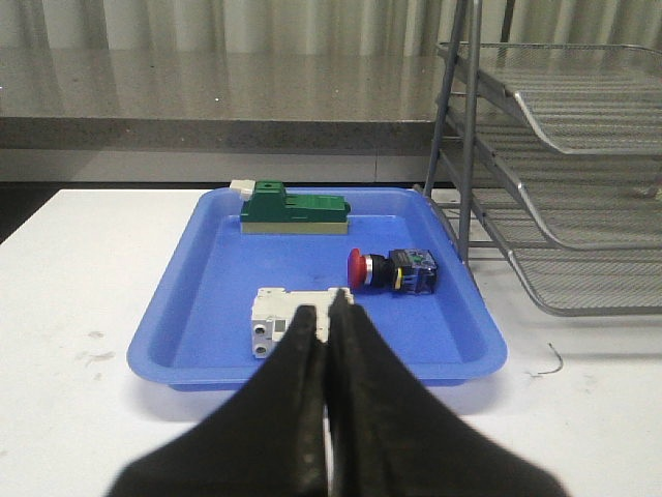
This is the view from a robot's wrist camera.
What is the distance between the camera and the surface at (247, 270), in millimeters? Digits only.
492
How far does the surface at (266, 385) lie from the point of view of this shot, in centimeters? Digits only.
8.3
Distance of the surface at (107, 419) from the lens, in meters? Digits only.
0.328
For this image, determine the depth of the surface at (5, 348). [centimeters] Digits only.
38.7
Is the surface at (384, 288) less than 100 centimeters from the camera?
yes
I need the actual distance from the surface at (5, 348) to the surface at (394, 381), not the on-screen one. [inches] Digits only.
15.9
